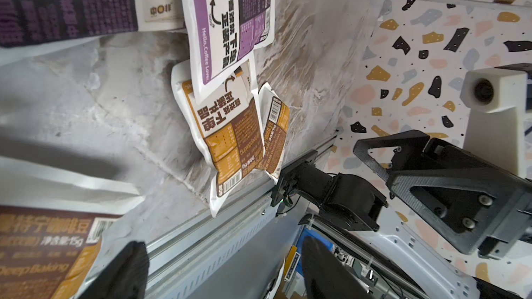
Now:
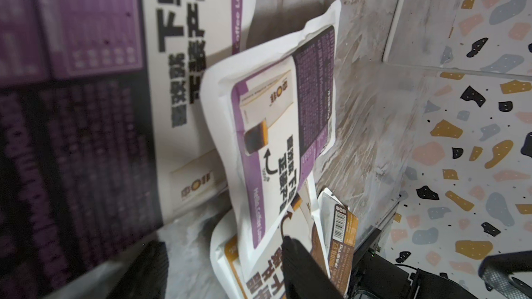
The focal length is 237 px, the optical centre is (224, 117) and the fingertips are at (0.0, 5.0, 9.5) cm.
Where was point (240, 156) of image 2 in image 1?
out of view
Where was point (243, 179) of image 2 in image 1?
[195, 17]
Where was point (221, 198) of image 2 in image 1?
[181, 45]
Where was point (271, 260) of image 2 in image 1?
[217, 102]
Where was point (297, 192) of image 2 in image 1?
[240, 65]
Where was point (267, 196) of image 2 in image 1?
[212, 40]
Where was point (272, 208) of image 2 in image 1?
[216, 54]
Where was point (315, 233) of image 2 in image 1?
[253, 104]
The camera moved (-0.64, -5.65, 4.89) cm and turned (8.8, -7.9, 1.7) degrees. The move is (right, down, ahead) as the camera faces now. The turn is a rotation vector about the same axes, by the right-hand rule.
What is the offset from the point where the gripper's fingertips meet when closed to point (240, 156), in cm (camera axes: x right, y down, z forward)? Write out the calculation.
In image 1: out of view, so can't triangulate
Depth by eye ~ 9.1 cm
Right of the camera = (x - centre x) * depth / focal length = (240 - 224) * 9.1 / 237 = 0.6 cm
Down from the camera = (y - centre y) * depth / focal length = (156 - 117) * 9.1 / 237 = 1.5 cm
From the fingertips = (right, down, depth) - fingertips = (0.6, 1.5, 9.1) - (0.0, 5.0, 9.5) = (0.6, -3.5, -0.4) cm
Between the fingers? no
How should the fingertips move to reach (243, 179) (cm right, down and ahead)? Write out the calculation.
In image 1: (195, 17)
Lens distortion: small, but non-square pixels can throw off triangulation
Depth by eye ~ 9.6 cm
Right of the camera = (x - centre x) * depth / focal length = (243 - 224) * 9.6 / 237 = 0.8 cm
Down from the camera = (y - centre y) * depth / focal length = (179 - 117) * 9.6 / 237 = 2.5 cm
From the fingertips = (right, down, depth) - fingertips = (0.8, 2.5, 9.6) - (0.0, 5.0, 9.5) = (0.8, -2.5, 0.1) cm
Between the fingers? no
